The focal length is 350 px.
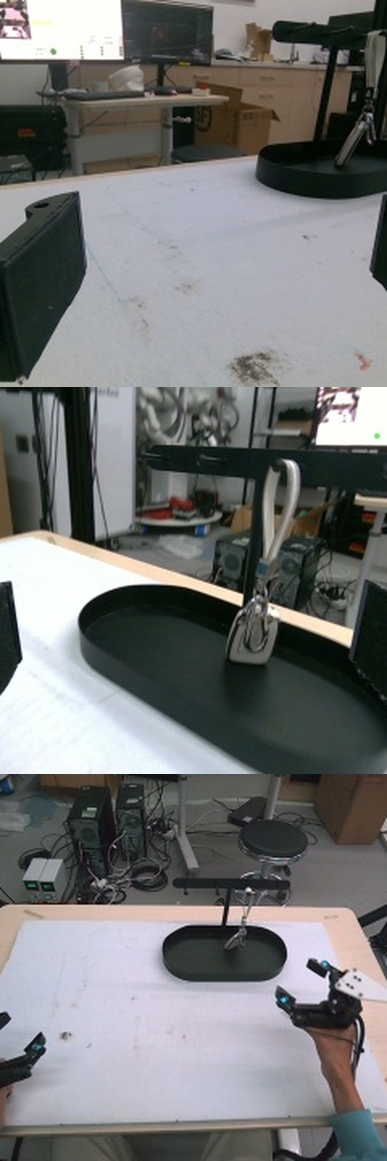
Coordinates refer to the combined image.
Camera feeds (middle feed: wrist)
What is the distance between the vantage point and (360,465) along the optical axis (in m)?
0.26

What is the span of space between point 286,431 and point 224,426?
0.59 m

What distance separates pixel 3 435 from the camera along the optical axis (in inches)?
81.58

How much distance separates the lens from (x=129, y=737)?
25.0 centimetres

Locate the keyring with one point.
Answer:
[252,632]

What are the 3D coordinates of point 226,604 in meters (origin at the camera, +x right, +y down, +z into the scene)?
(0.035, 0.026, 0.397)

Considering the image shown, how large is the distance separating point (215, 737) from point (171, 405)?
2989 mm

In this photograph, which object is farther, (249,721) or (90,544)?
(90,544)

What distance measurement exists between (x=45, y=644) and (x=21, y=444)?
2131 millimetres

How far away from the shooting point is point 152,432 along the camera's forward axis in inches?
108.02

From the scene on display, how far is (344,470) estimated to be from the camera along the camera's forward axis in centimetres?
26.4

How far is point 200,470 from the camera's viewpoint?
32.7 centimetres

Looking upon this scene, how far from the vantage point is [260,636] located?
1.072 ft

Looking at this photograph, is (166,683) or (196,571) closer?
(166,683)

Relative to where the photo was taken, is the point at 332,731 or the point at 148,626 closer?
the point at 332,731

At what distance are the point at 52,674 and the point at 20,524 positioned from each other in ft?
7.52

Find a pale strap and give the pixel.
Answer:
(279, 508)

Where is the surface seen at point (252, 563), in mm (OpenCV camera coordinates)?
(54, -16, 340)

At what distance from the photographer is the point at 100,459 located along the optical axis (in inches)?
93.02
